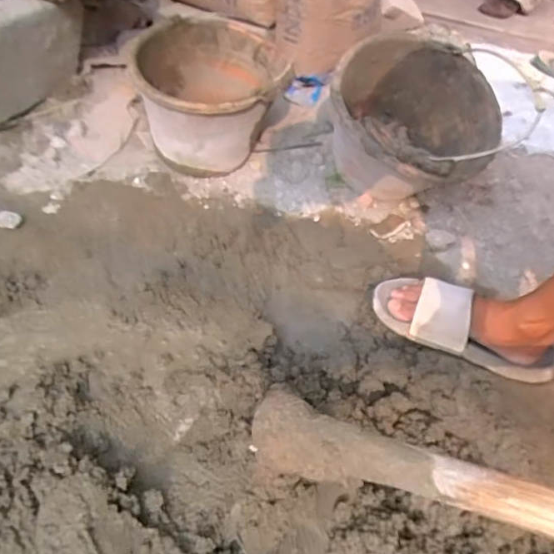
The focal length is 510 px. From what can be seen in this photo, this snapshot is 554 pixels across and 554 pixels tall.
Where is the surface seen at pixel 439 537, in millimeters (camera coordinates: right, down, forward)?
(178, 286, 574)

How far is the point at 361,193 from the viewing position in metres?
0.96

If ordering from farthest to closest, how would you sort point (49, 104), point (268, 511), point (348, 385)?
point (49, 104)
point (348, 385)
point (268, 511)

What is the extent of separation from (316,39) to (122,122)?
18.73 inches

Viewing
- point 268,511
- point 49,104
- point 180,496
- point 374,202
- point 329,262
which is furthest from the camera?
point 49,104

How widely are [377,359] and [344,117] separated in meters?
0.38

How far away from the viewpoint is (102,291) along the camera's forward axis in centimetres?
80.2

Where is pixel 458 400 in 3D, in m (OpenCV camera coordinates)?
(0.248, 0.169, 0.713)

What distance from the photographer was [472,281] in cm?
86.7

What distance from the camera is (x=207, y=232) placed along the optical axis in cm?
86.9

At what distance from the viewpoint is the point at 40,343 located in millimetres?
737

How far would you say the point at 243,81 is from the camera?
1.01 m

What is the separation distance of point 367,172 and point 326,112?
0.31 meters

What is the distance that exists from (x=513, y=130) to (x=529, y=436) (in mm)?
716

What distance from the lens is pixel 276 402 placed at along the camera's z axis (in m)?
0.48

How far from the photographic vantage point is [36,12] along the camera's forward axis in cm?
93.9

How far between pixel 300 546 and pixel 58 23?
3.429 ft

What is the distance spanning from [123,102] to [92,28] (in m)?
0.38

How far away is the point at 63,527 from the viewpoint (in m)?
0.54

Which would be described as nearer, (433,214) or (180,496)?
(180,496)

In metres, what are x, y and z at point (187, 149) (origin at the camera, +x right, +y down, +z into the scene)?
(-0.161, -0.228, 0.898)

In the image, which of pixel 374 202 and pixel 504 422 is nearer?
pixel 504 422

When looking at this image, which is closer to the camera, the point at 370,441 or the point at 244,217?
the point at 370,441
